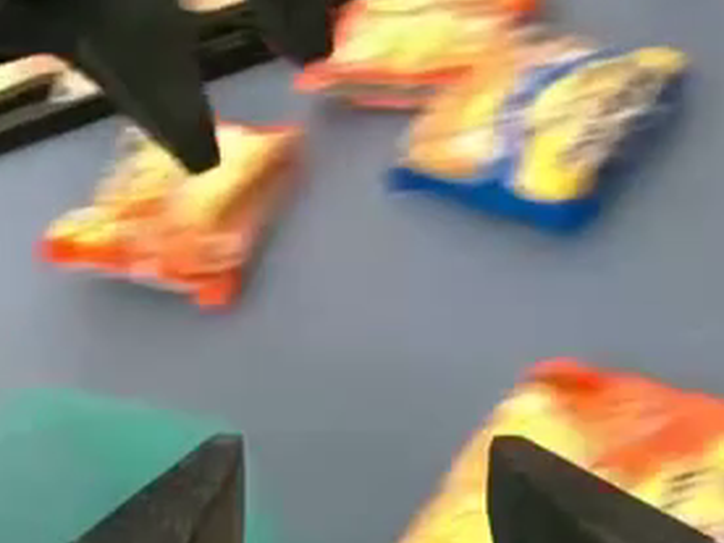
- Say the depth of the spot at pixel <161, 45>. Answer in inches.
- 10.2 in.
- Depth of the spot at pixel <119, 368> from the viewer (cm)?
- 43.4 cm.
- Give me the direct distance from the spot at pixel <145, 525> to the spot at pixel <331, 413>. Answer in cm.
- 30.4 cm.
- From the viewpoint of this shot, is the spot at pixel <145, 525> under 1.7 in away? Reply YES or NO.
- NO.
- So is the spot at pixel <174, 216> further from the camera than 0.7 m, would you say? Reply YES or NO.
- NO.
